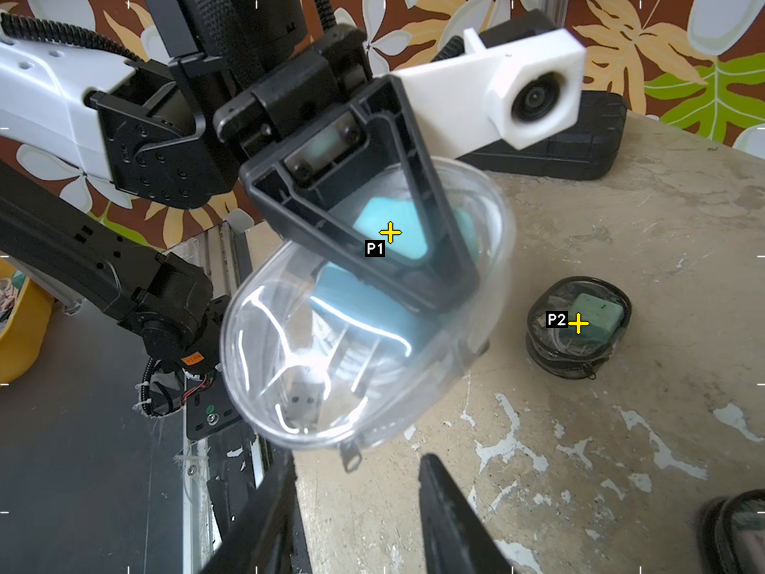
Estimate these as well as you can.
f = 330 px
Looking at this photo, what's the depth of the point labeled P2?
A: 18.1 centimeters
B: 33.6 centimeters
B

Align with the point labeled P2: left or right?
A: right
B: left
A

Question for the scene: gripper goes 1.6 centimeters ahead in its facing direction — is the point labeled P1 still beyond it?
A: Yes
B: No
A

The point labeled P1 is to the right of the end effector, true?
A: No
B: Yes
B

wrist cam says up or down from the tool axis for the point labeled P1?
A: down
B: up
B

